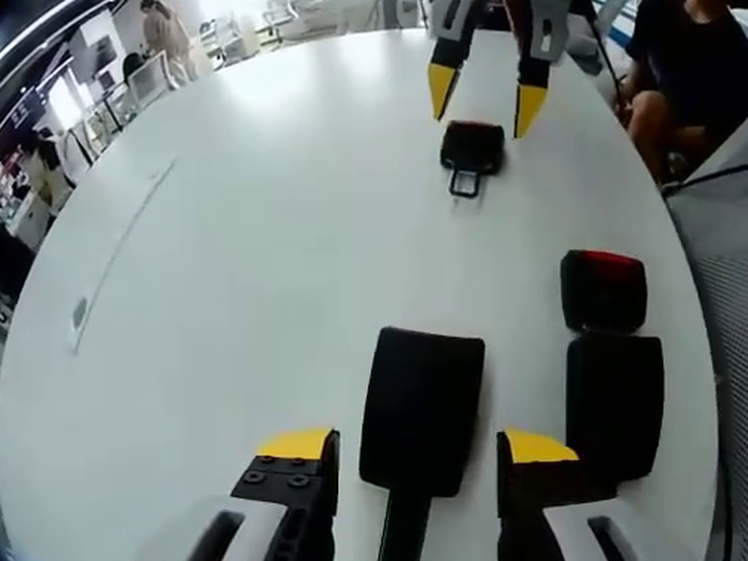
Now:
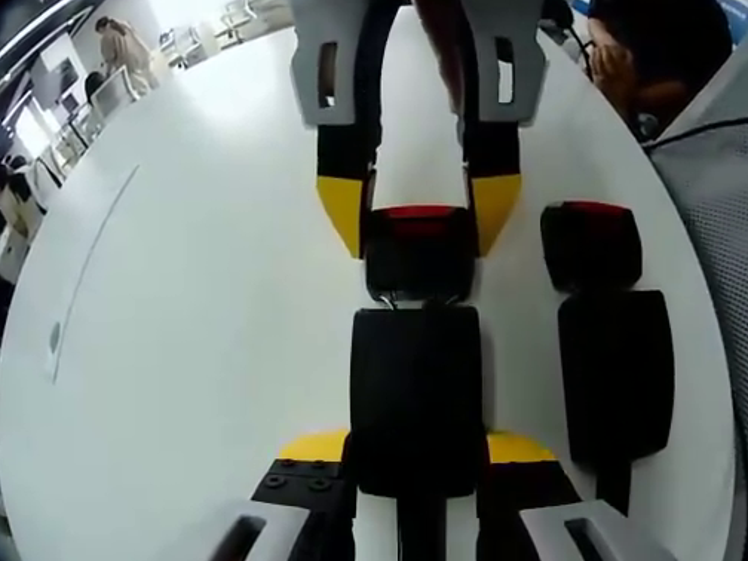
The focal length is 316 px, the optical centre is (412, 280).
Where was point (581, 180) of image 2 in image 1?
[601, 225]
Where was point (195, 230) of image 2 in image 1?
[233, 231]
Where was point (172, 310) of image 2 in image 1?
[205, 305]
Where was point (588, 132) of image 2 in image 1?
[613, 178]
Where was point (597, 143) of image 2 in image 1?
[621, 189]
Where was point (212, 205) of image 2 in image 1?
[252, 209]
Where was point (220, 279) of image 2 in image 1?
[256, 282]
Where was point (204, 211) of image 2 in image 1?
[243, 213]
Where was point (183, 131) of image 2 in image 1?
[224, 128]
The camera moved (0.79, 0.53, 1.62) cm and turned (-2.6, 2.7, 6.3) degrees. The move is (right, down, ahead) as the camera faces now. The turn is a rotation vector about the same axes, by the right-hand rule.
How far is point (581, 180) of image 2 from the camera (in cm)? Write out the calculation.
Same point in image 1: (601, 225)
Lens distortion: too large to triangulate
Estimated depth ≈ 18.9 cm
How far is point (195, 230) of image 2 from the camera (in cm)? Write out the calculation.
Same point in image 1: (233, 231)
Lens distortion: too large to triangulate
Estimated depth ≈ 19.9 cm
